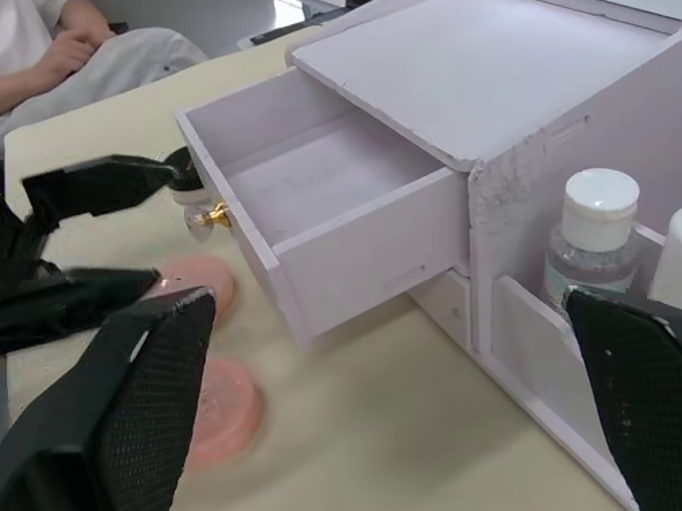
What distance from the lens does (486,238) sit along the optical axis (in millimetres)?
202

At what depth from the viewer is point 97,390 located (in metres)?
0.06

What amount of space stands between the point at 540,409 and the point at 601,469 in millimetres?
33

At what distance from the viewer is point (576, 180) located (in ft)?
0.57

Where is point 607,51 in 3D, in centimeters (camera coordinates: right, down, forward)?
(11.2, -8.6, 21.8)

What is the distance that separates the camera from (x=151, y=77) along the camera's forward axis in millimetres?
958

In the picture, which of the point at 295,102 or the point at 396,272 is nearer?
the point at 396,272

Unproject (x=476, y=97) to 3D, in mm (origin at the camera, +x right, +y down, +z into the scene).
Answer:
(55, -64, 212)

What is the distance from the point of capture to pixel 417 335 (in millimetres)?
283

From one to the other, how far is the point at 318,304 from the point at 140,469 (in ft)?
0.42

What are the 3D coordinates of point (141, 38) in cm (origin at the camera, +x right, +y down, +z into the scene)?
(-36.2, -39.5, 95.2)

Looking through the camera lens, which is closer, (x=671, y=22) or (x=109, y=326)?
(x=109, y=326)

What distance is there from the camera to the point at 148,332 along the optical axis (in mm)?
72

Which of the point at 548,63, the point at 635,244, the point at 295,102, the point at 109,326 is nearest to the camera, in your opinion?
the point at 109,326

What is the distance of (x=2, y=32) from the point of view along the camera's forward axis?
1001 mm

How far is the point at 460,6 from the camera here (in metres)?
0.29

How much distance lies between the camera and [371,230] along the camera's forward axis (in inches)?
7.29

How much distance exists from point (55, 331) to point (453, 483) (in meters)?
0.18

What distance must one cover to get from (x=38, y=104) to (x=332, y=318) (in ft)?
3.11

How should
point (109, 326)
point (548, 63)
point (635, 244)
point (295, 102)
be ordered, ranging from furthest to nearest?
point (295, 102)
point (548, 63)
point (635, 244)
point (109, 326)

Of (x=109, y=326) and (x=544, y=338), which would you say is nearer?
(x=109, y=326)

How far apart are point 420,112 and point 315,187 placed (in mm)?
75

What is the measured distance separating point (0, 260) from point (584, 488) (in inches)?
10.35
